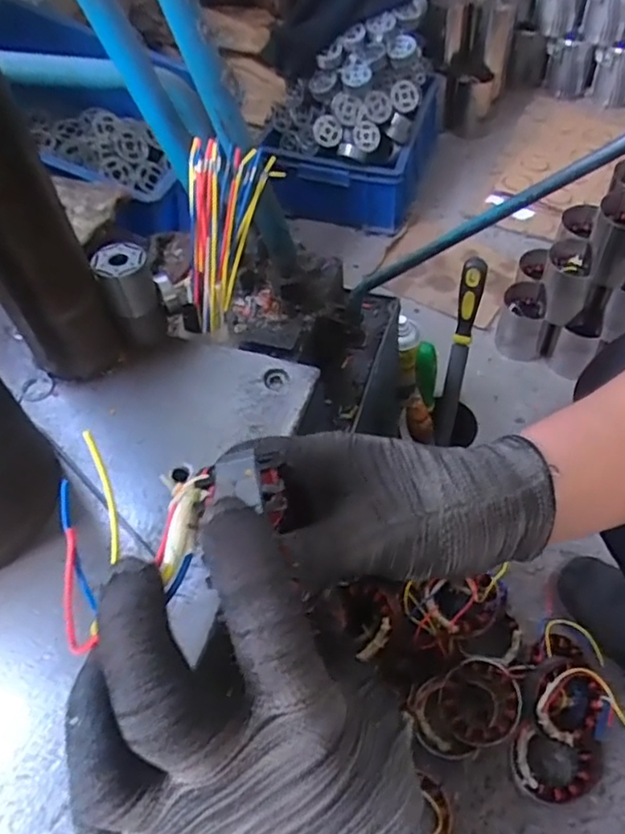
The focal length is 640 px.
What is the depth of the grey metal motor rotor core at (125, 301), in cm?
49.4
